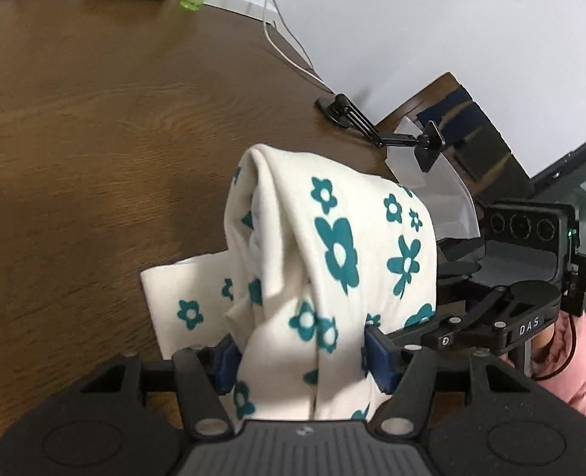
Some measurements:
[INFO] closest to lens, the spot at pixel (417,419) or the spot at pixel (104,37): the spot at pixel (417,419)
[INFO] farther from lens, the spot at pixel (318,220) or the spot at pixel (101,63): the spot at pixel (101,63)
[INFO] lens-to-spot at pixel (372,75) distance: 886 mm
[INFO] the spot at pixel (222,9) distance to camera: 431 mm
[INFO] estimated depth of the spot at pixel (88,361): 120 mm
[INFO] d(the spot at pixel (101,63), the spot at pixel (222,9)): 322 mm
